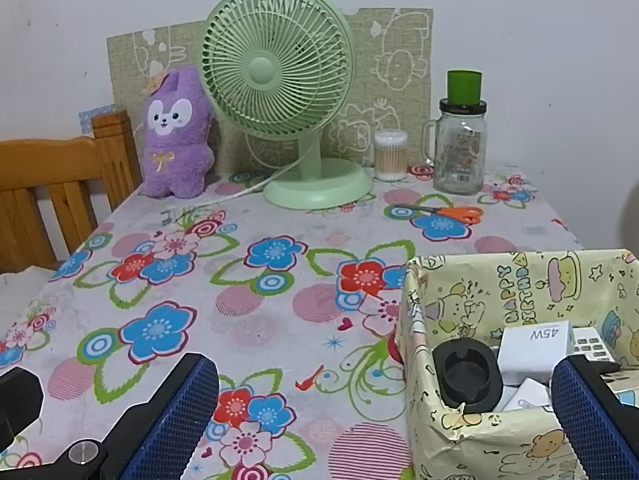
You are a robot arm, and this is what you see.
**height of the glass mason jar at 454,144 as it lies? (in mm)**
It stands 131 millimeters high.

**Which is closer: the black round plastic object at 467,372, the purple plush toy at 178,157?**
That would be the black round plastic object.

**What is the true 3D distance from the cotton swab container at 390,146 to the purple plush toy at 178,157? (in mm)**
About 347 millimeters, straight-line.

